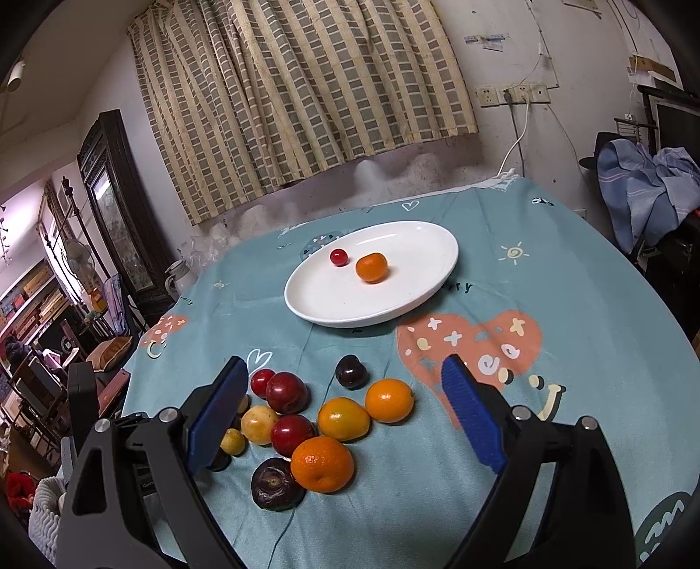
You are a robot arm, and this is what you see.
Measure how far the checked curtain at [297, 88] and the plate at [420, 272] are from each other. 89.4 centimetres
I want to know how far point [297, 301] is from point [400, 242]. 19.5 centimetres
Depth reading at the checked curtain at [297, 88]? 80.0 centimetres
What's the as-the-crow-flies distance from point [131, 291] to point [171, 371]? 176.0 centimetres
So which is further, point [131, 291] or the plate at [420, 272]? point [131, 291]
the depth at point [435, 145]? 94.2 centimetres
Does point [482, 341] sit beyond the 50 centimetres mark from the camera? no
